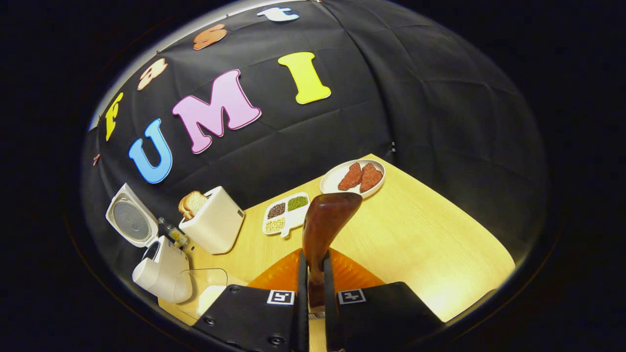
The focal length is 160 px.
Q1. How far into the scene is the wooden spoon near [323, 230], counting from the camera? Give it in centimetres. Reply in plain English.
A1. From the viewpoint of this photo, the wooden spoon near [323, 230] is 9.3 cm away.

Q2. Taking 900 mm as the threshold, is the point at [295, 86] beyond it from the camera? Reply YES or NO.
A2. NO.

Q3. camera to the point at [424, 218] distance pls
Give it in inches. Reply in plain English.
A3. The point at [424, 218] sits 9.3 in from the camera.

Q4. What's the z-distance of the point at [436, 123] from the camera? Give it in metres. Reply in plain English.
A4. The point at [436, 123] lies at roughly 0.455 m from the camera.

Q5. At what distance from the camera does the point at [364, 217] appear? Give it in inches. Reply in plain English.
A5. Looking through the camera, the point at [364, 217] is about 12.6 in away.

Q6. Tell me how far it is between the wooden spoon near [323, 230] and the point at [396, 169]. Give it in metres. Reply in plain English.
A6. Going straight from the wooden spoon near [323, 230] to the point at [396, 169] covers 0.403 m.

